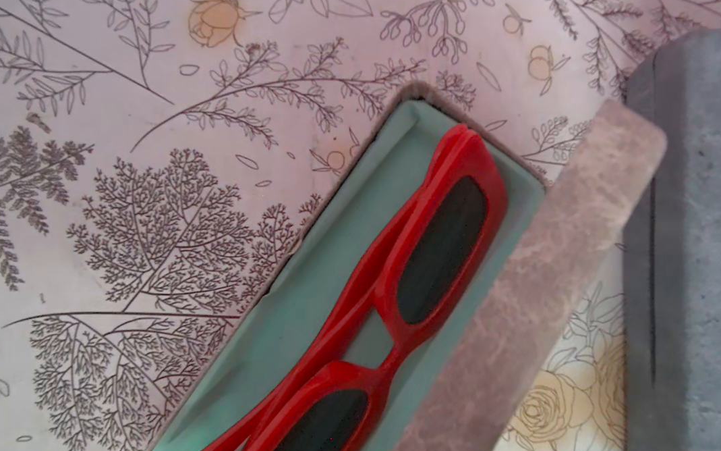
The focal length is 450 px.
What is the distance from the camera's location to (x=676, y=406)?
139 millimetres

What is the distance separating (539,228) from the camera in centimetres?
9.4

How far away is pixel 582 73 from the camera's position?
0.18 metres

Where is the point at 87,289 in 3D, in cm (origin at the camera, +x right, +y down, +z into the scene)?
(-9.8, 2.2, 17.7)

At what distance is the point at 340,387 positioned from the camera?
147 mm

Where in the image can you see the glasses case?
(226, 385)

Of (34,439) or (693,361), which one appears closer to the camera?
(693,361)

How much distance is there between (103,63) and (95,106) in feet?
0.05

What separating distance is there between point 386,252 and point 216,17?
0.365ft

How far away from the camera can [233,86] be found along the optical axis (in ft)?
0.60

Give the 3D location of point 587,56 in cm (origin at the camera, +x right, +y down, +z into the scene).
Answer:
(9.6, -6.6, 18.2)

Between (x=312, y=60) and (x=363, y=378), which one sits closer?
(x=363, y=378)

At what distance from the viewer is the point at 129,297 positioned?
0.18 meters

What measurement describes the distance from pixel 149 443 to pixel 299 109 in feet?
0.42

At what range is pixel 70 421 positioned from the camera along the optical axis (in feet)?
0.56

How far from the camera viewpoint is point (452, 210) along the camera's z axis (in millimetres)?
147

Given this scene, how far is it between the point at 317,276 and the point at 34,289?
0.10 meters
